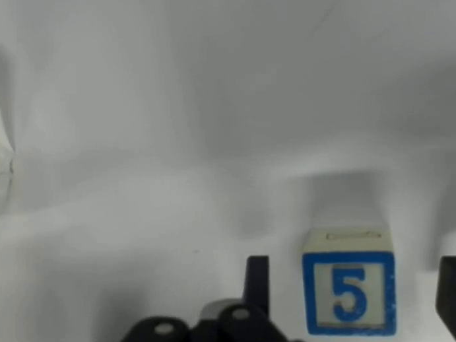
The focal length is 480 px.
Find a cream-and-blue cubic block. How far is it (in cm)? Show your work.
Location: (349, 258)
Opposite edges: (303, 283), (394, 280)
Span in pixels = √((394 − 303)² + (283 − 280)²) = 91 px
True span ≈ 2.9 cm
Depth = focal length × true span ÷ span in pixels = 480 × 2.9 ÷ 91 = 15.3 cm
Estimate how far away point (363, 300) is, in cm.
15.7
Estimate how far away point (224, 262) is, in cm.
19.9
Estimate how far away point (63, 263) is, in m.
0.215
